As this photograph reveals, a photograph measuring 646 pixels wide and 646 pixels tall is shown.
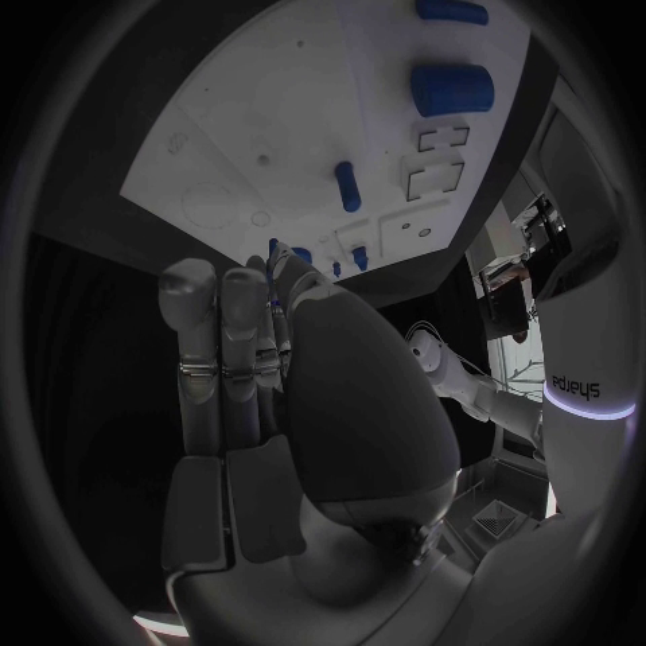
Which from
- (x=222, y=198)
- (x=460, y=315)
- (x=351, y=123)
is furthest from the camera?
(x=460, y=315)

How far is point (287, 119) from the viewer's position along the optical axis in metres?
0.094

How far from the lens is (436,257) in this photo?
382 mm

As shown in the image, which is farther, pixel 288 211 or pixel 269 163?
pixel 288 211

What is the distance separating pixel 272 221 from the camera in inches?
7.94

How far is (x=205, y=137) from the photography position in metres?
0.095

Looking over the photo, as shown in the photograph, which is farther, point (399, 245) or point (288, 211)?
point (399, 245)

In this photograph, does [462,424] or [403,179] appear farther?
[462,424]

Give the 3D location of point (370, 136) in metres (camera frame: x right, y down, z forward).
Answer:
(0.047, -0.131, 0.124)

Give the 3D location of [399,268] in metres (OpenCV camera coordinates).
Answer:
(0.198, -0.105, 0.411)

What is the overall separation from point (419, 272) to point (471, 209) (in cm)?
23.7

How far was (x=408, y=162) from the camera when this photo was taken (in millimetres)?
139

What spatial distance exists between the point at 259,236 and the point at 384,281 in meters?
0.363

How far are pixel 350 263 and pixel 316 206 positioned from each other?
16.8 cm

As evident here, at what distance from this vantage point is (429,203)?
20.7 centimetres

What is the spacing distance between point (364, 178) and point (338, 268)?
155mm

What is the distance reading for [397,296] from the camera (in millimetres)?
644

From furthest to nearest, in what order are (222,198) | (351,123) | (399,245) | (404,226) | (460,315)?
(460,315)
(399,245)
(404,226)
(222,198)
(351,123)

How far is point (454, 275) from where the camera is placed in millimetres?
1236

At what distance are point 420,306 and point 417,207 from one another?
1263mm

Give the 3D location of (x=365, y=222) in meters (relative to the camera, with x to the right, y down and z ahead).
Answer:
(0.066, -0.111, 0.233)

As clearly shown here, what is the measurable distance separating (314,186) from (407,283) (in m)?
0.460

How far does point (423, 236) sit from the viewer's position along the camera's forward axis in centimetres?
27.3
